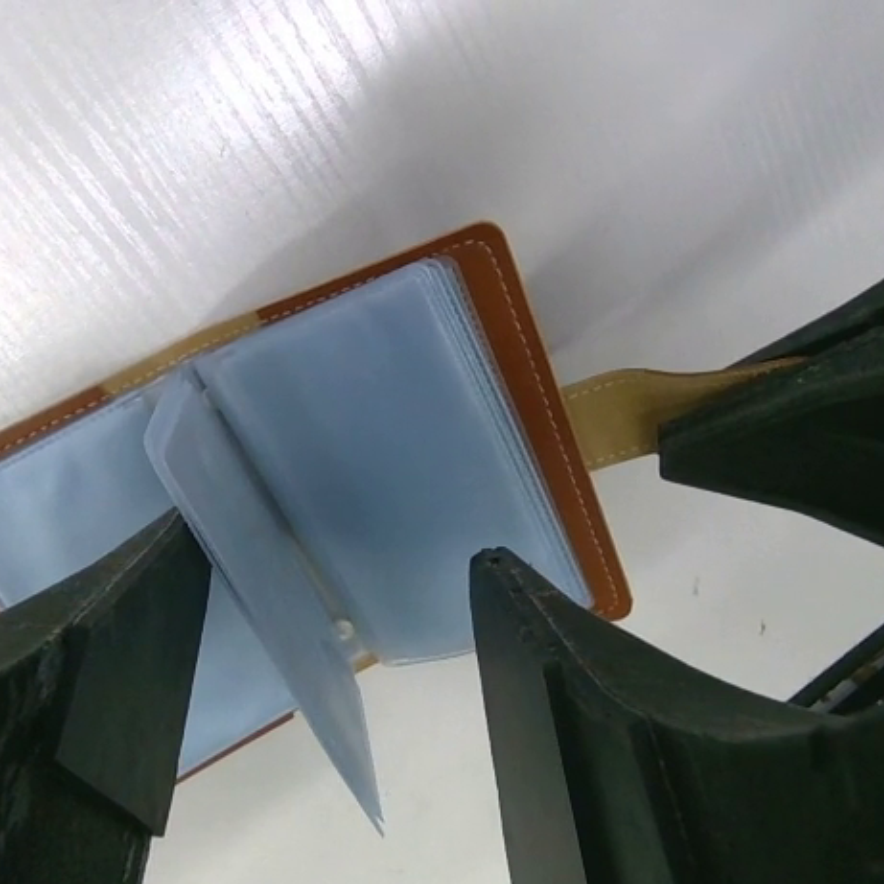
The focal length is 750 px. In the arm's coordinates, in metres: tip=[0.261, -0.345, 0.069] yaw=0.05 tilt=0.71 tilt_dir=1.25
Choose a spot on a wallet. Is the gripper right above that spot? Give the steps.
Wallet: pixel (349, 436)
Going straight down, the gripper lands at: (311, 525)
Gap right in the picture ≈ 0.007 m
Gap up in the picture ≈ 0.022 m
Picture right, in the arm's axes = (cos(yaw), sin(yaw)) = (cos(0.05), sin(0.05)) = (0.999, 0.050)
Picture up, in the arm's axes = (-sin(yaw), cos(yaw)) = (-0.050, 0.999)
Move = gap right × picture right + gap up × picture up = 0.007 × (0.999, 0.050) + 0.022 × (-0.050, 0.999) = (0.006, 0.022) m
Goal = tip + move = (0.261, -0.345) + (0.006, 0.022) = (0.267, -0.323) m
Length of the move = √(0.006² + 0.022²) = 0.023 m
Lined up (within 0.02 m)? 0.023 ≥ 0.02, so no
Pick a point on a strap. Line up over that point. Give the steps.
Strap: pixel (618, 411)
Going straight down, the gripper lands at: (311, 525)
Gap right in the picture ≈ 0.061 m
Gap up in the picture ≈ 0.027 m
Picture right, in the arm's axes = (cos(yaw), sin(yaw)) = (cos(0.05), sin(0.05)) = (0.999, 0.050)
Picture up, in the arm's axes = (-sin(yaw), cos(yaw)) = (-0.050, 0.999)
Move = gap right × picture right + gap up × picture up = 0.061 × (0.999, 0.050) + 0.027 × (-0.050, 0.999) = (0.060, 0.030) m
Goal = tip + move = (0.261, -0.345) + (0.060, 0.030) = (0.321, -0.315) m
Length of the move = √(0.060² + 0.030²) = 0.067 m
Lined up to begin with (within 0.02 m)? 0.067 ≥ 0.02, so no
